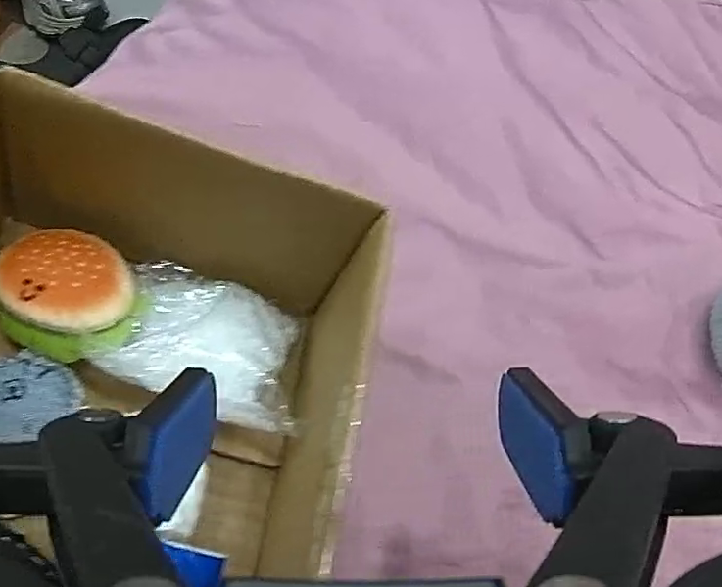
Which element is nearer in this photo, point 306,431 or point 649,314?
point 306,431

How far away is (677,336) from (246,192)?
0.246 metres

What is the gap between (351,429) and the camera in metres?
0.206

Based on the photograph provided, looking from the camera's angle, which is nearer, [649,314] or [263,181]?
[263,181]

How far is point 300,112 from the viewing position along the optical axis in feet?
1.231

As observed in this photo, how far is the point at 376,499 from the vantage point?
0.956ft

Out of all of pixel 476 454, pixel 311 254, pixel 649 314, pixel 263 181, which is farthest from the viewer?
pixel 649 314

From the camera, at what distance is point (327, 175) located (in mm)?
362

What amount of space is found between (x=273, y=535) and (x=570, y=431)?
0.554ft

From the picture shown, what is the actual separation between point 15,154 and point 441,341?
20.0 centimetres

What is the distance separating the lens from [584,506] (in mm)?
80

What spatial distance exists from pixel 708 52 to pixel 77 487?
1.840ft

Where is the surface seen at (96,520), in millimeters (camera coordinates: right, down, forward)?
(-29, 26, 74)

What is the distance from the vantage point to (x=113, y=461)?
0.290ft

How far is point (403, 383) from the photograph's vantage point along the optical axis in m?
0.318

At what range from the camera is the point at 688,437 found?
33.4 cm

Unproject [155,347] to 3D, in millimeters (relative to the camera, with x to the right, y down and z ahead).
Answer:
(-73, 20, 255)

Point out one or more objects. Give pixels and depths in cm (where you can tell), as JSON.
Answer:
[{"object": "clear plastic bag", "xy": [212, 345]}, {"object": "cardboard box", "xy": [359, 301], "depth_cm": 23.9}, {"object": "small grey fuzzy toy", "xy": [16, 396], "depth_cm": 24.4}, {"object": "blue packet", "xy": [197, 565]}, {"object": "bed", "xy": [564, 164], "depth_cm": 40.6}, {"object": "burger plush", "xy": [62, 291], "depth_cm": 24.7}]
